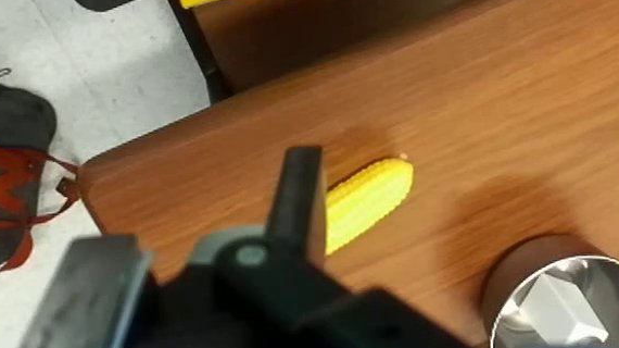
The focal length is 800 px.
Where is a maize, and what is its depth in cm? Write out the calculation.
Location: (366, 202)
Opposite edges: (347, 178), (378, 222)
Size in pixels = √((378 - 347)² + (222 - 178)²) = 54 px
True size ≈ 3.6 cm
Depth = focal length · true size / size in pixels = 800 · 3.6 / 54 = 53.3 cm
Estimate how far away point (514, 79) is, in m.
0.546
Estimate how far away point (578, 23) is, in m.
0.547
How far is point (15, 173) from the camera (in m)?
1.146
